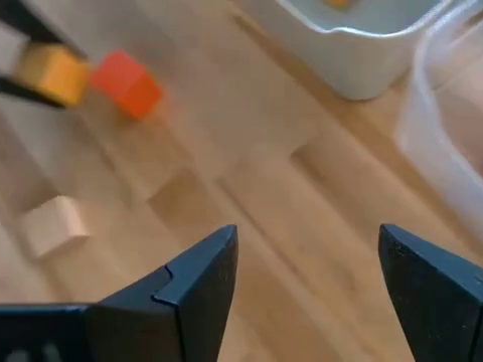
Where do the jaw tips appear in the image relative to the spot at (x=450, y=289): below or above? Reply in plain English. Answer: In the image, the jaw tips are above the spot at (x=450, y=289).
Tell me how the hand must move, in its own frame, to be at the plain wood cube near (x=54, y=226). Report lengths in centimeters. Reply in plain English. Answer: The fingertips will meet the plain wood cube near (x=54, y=226) after a gripper-frame move of 15.9 cm left, 4.6 cm down and 9.2 cm forward.
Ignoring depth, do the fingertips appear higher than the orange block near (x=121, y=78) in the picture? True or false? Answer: False.
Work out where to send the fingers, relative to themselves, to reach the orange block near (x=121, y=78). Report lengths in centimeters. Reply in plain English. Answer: Travel 11.5 cm left, 4.4 cm up and 12.6 cm forward.
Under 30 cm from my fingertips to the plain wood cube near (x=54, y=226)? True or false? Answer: True
